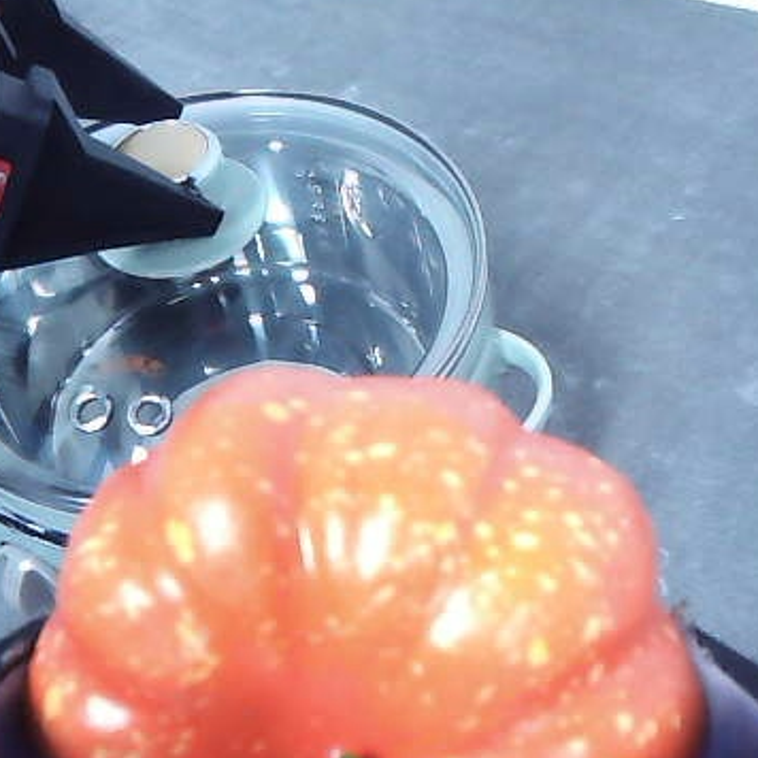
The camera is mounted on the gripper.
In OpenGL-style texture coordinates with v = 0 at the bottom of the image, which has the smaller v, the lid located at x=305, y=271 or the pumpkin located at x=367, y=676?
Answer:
the pumpkin
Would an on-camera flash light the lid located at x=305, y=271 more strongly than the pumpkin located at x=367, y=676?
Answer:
no
